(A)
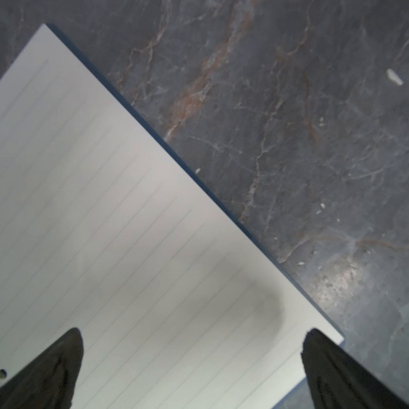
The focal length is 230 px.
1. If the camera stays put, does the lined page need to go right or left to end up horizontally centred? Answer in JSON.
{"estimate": "right"}
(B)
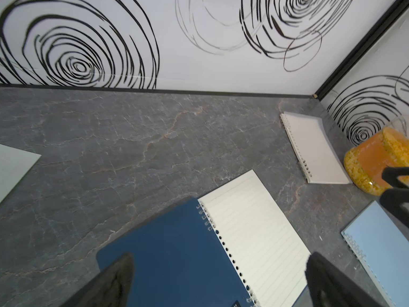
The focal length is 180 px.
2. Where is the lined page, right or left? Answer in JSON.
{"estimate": "right"}
